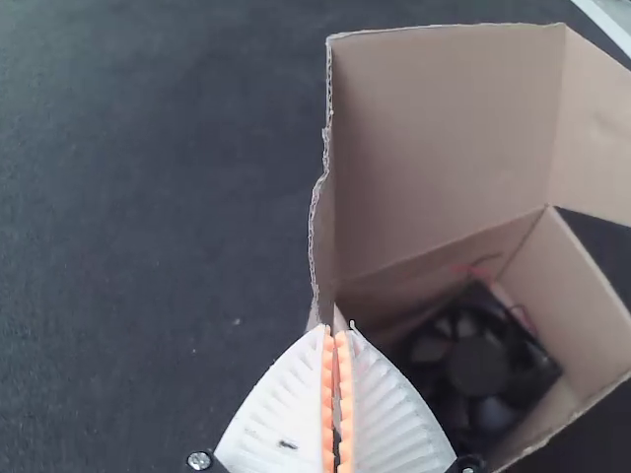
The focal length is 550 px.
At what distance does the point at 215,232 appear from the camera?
0.392 metres

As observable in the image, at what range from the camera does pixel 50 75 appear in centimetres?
47.3

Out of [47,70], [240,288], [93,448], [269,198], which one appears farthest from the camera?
[47,70]

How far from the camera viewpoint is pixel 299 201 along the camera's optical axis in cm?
42.3

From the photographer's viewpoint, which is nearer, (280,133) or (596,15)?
(280,133)

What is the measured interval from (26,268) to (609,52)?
0.841 m

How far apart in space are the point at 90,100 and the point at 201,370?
298mm

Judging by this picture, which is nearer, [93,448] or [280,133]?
[93,448]

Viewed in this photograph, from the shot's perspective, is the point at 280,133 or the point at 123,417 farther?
the point at 280,133

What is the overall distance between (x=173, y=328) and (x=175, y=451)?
0.085 meters

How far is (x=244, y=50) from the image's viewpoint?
53.5 cm

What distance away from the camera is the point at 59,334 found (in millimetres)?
319

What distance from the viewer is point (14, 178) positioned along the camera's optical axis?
0.388 metres

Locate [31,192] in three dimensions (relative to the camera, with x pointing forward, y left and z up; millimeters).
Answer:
(382, 257, 45)

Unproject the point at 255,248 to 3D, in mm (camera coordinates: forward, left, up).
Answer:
(390, 61, -2)

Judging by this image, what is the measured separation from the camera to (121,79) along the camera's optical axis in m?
0.480

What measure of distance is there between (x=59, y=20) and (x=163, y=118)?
0.899 ft

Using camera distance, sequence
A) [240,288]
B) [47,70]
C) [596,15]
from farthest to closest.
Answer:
1. [596,15]
2. [47,70]
3. [240,288]

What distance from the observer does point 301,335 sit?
355 mm

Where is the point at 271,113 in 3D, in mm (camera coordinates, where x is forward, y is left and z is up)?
(479, 62, 120)

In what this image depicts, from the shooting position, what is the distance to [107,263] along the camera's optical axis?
360 mm

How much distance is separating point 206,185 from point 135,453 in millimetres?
218

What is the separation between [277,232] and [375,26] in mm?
341
